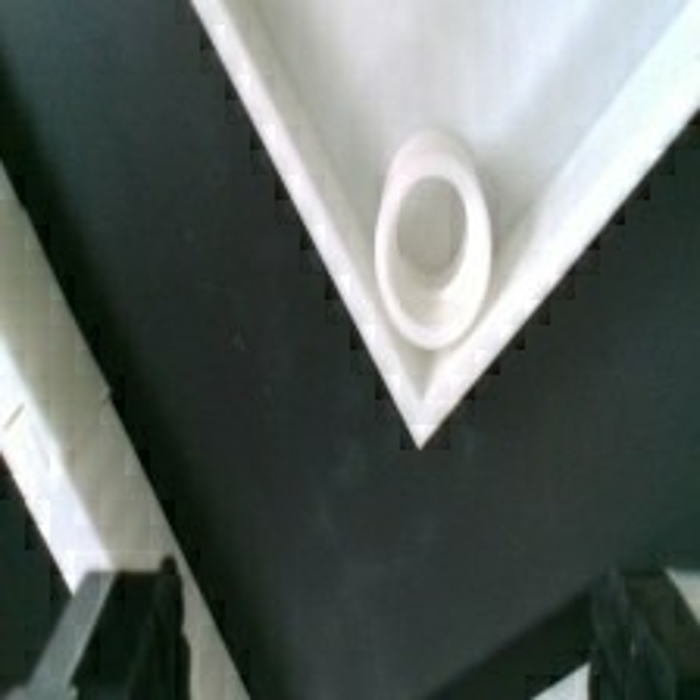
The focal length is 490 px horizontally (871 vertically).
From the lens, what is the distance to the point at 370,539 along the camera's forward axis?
0.629 feet

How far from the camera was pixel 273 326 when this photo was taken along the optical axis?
0.587ft

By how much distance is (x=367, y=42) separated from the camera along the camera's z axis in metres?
0.154

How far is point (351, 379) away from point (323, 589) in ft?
0.177

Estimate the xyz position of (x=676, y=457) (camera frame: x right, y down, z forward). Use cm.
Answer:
(11.0, 2.2, 16.9)

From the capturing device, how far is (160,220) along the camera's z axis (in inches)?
6.95

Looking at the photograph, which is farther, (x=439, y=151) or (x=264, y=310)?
(x=264, y=310)

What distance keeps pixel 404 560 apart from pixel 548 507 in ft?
0.177

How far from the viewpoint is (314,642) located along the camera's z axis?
0.206 meters

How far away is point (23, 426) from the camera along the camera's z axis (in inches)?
6.89

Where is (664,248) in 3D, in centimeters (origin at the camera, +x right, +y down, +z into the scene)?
(9.8, -1.7, 15.7)

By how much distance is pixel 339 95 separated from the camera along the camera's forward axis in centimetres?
15.7

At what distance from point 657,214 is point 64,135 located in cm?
19.9

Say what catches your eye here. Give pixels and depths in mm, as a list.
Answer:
- black counter (220, 407): 189 mm

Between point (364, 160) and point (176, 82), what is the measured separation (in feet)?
0.212

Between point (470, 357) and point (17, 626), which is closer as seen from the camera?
point (470, 357)

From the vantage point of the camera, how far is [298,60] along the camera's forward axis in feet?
0.512

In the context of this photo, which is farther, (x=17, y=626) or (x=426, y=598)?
(x=17, y=626)
